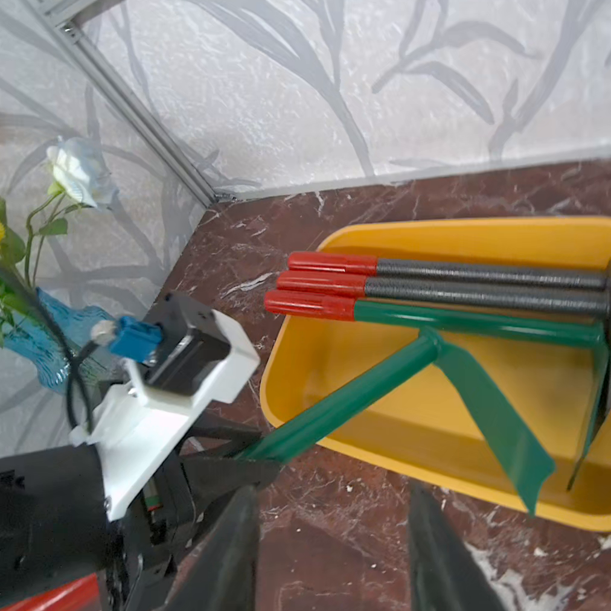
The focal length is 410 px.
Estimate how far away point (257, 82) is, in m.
0.640
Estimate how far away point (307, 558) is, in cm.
39.6
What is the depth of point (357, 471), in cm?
42.2
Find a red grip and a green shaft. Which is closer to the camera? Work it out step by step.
Red grip: at (284, 301), depth ≈ 46.8 cm
Green shaft: at (482, 323), depth ≈ 39.8 cm
Compare the depths: 39.8 < 46.8
Answer: green shaft
